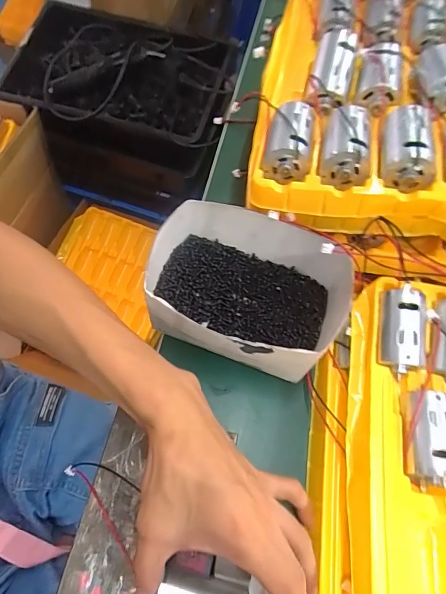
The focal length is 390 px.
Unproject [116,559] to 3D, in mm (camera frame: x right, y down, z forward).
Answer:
(-74, 183, 262)

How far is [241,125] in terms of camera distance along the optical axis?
1.564 feet

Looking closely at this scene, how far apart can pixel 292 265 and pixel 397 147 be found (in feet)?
0.41

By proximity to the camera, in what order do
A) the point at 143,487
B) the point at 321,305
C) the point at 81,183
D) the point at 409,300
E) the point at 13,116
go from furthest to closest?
the point at 81,183, the point at 13,116, the point at 321,305, the point at 409,300, the point at 143,487

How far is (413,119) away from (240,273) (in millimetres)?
176

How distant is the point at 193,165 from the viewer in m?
0.75

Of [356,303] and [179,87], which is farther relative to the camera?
[179,87]

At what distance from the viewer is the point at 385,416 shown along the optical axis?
28.3cm

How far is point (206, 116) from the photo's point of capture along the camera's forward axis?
0.77m

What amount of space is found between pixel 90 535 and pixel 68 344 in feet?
0.45

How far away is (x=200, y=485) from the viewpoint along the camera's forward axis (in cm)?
22.4

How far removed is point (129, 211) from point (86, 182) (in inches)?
4.56

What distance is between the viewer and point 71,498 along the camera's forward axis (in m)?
0.38

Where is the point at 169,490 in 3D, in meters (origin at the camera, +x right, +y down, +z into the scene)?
(-0.032, 0.114, 0.223)

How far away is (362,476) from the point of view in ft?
0.88

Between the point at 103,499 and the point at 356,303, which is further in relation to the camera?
the point at 356,303

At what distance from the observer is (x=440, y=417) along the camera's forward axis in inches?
10.51

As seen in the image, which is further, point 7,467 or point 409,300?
point 7,467

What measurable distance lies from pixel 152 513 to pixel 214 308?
174 millimetres

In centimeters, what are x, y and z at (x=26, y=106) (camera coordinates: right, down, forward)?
(-37.2, -36.0, 74.1)

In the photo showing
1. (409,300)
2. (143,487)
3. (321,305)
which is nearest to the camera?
(143,487)

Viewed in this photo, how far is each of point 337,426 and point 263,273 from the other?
0.478 ft

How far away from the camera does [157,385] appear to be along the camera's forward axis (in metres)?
0.25
